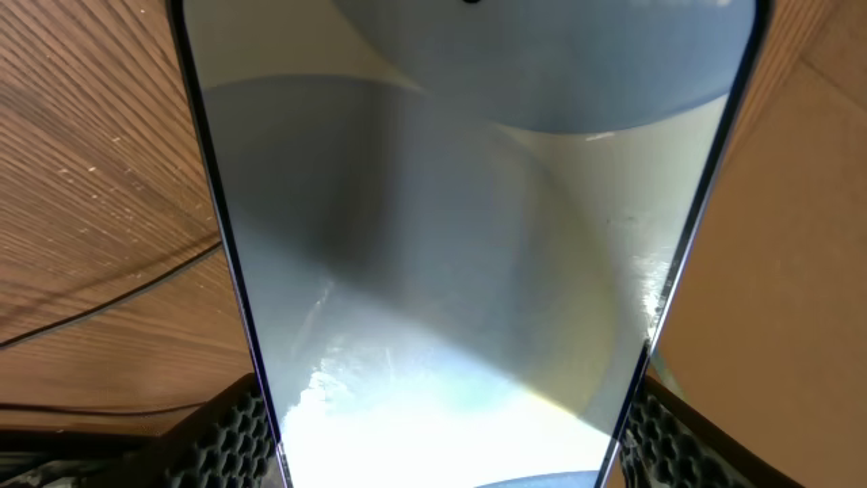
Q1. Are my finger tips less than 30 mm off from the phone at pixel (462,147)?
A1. no

